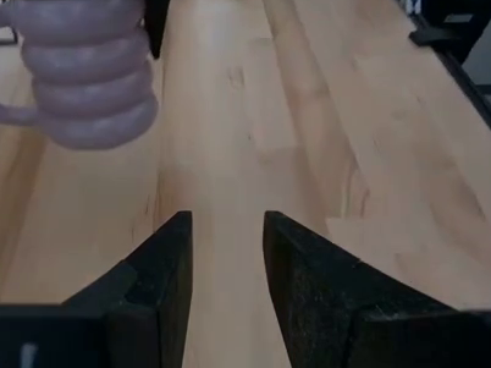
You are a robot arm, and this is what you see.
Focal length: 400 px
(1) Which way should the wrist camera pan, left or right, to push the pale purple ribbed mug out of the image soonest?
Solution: right
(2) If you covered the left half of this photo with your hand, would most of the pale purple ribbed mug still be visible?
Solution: no
